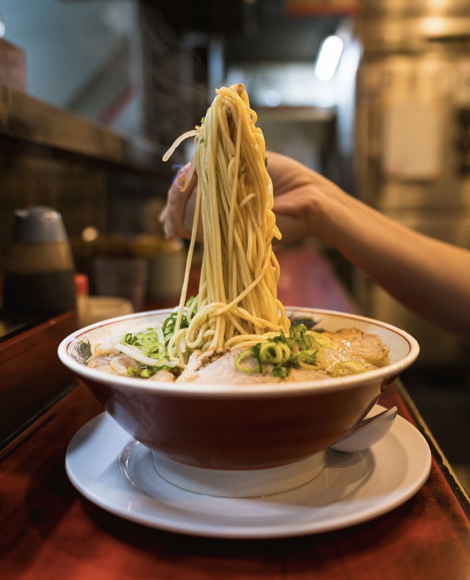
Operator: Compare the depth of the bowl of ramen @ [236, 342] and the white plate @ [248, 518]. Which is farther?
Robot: bowl of ramen
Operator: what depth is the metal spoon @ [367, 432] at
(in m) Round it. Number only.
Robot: 0.46
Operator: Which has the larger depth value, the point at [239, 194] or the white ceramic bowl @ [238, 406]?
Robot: point at [239, 194]
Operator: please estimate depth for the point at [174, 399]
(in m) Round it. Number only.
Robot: 0.39
